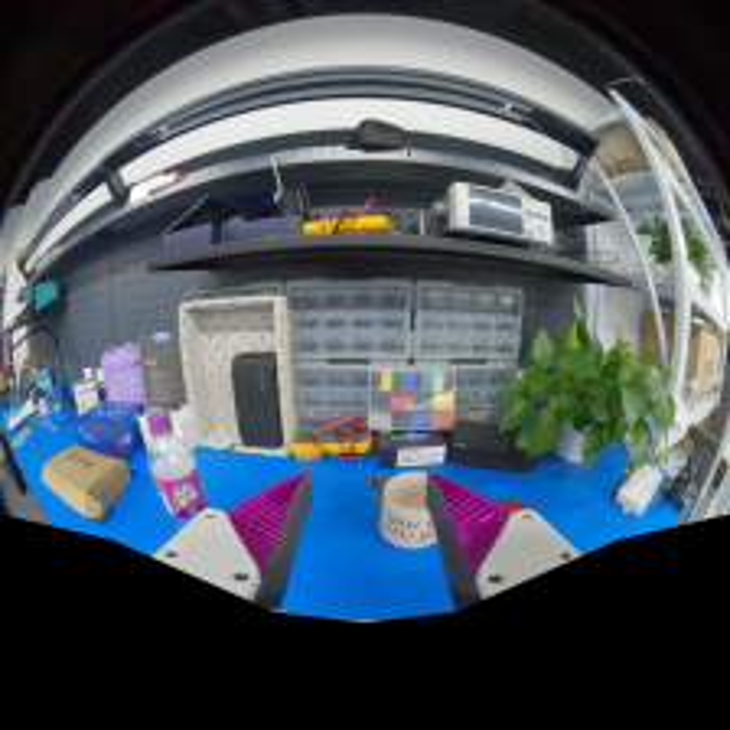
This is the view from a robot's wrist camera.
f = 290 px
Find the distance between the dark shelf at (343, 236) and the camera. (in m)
0.445
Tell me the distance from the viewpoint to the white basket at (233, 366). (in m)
0.551
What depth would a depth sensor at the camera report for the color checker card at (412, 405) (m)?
0.610
